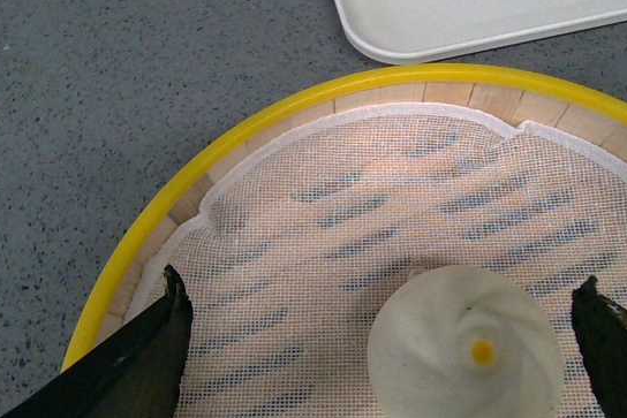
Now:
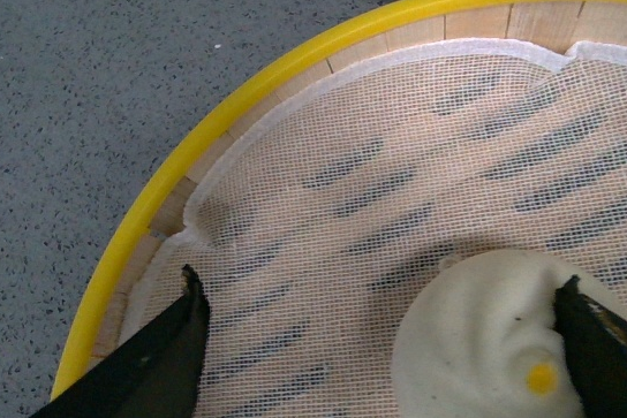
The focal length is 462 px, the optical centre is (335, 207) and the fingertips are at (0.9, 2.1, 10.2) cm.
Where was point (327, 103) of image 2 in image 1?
[332, 135]
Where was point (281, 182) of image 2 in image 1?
[284, 194]
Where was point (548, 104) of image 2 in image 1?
[500, 163]
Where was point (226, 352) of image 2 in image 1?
[218, 331]
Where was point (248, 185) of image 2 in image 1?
[257, 192]
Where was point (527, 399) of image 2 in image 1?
[471, 365]
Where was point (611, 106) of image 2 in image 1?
[545, 172]
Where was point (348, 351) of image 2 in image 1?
[326, 338]
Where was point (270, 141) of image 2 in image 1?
[281, 158]
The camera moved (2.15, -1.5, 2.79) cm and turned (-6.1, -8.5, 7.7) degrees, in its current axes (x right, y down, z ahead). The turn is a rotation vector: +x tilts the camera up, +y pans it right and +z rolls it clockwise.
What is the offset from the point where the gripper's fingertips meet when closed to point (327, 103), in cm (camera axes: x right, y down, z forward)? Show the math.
In image 1: (332, 135)
Lens distortion: small
Corrected for the turn = (332, 135) rotated by (6.1, 8.5, -7.7) degrees = (388, 79)
Disparity in x = 388 − 327 = 61 px
Pixels from centre = 388 − 335 = 53 px
Depth = (focal length × move right − pixels from centre × move ahead) / disparity = (462 × 2.15 − 53 × 2.79) / 61 = (993.3 − 147.87) / 61 = 845.43 / 61 = 13.9 cm
Right of the camera = (x − centre x) × depth / focal length = (327 − 335) × 13.9 / 462 = -0.2 cm
Down from the camera = (y − centre y) × depth / focal length = (103 − 207) × 13.9 / 462 = -3.1 cm
From the fingertips = (right, down, depth) − fingertips = (-0.2, -3.1, 13.9) − (0.9, 2.1, 10.2) = (-1.1, -5.2, 3.7) cm
Would closing now pinch that exact spot? no
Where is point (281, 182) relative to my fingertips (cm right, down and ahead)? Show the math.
In image 1: (284, 194)
Lens distortion: small
Corrected for the turn = (284, 194) rotated by (6.1, 8.5, -7.7) degrees = (348, 147)
Disparity in x = 348 − 281 = 67 px
Pixels from centre = 348 − 335 = 13 px
Depth = (focal length × move right − pixels from centre × move ahead) / disparity = (462 × 2.15 − 13 × 2.79) / 67 = (993.3 − 36.27) / 67 = 957.03 / 67 = 14.3 cm
Right of the camera = (x − centre x) × depth / focal length = (281 − 335) × 14.3 / 462 = -1.7 cm
Down from the camera = (y − centre y) × depth / focal length = (182 − 207) × 14.3 / 462 = -0.8 cm
From the fingertips = (right, down, depth) − fingertips = (-1.7, -0.8, 14.3) − (0.9, 2.1, 10.2) = (-2.6, -2.9, 4.1) cm
Would closing now pinch that exact spot? no
